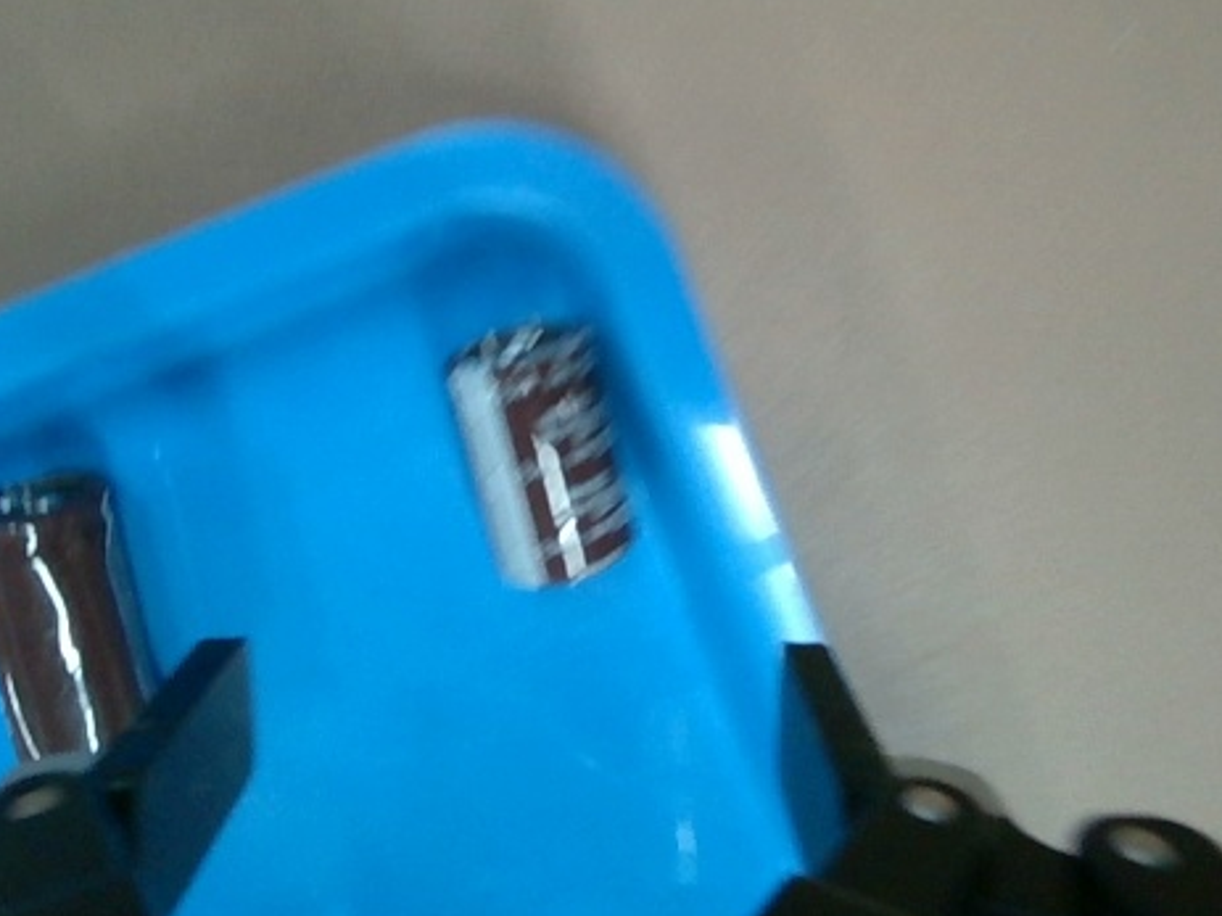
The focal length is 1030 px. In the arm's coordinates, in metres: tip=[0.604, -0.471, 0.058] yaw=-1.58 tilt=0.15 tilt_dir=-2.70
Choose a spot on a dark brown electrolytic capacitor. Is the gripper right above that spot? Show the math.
Dark brown electrolytic capacitor: at (38, 542)
Spot straight below the gripper: (513, 593)
Error right in the image: about -0.090 m
Error up in the image: about 0.015 m
Image right, in the arm's axes = (cos(yaw), sin(yaw)) = (cos(-1.58), sin(-1.58)) = (-0.009, -1.000)
Image up, in the arm's axes = (-sin(yaw), cos(yaw)) = (1.000, -0.009)
Move = error right * image right + error up * image up = -0.090 * (-0.009, -1.000) + 0.015 * (1.000, -0.009) = (0.016, 0.090) m
Target = tip + move = (0.604, -0.471) + (0.016, 0.090) = (0.620, -0.381) m
Distance to move = sqrt(0.016^2 + 0.090^2) = 0.091 m
Lined up (within 0.02 m)? 0.091 >= 0.02, so no
